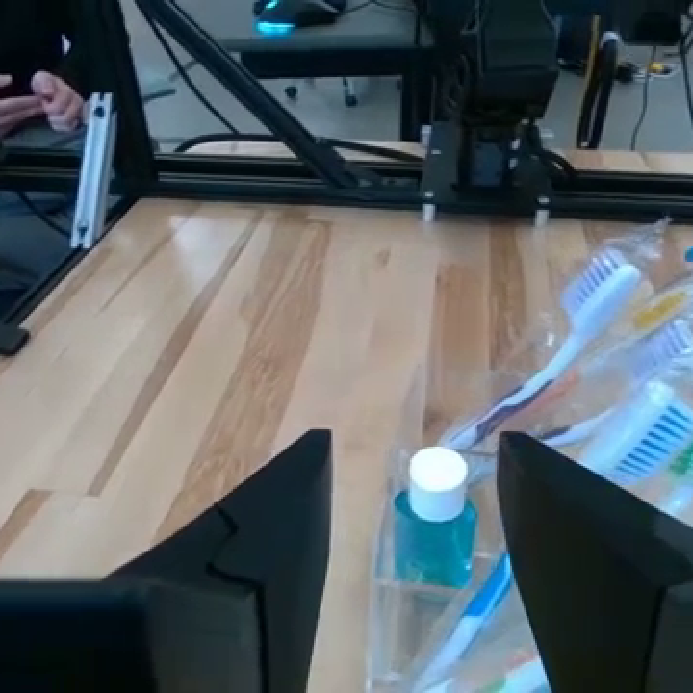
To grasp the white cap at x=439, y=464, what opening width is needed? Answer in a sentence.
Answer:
I'd say 2.1 cm.
